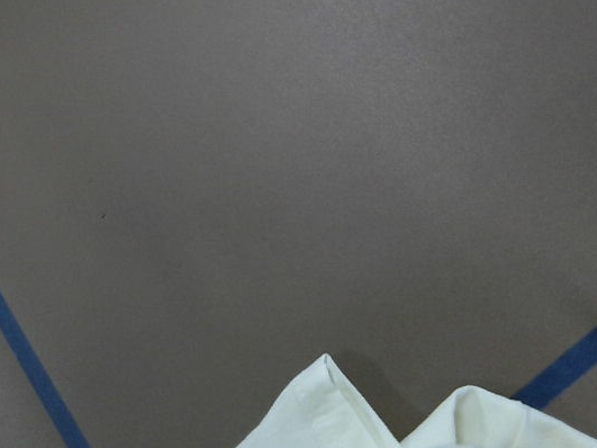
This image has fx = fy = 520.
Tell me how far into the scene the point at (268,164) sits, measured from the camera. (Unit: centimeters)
24.5
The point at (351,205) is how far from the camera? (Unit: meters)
0.229
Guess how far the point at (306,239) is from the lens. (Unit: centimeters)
23.3
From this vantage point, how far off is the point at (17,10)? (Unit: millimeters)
312
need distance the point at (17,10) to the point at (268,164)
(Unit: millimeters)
191
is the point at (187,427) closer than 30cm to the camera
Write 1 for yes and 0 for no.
1
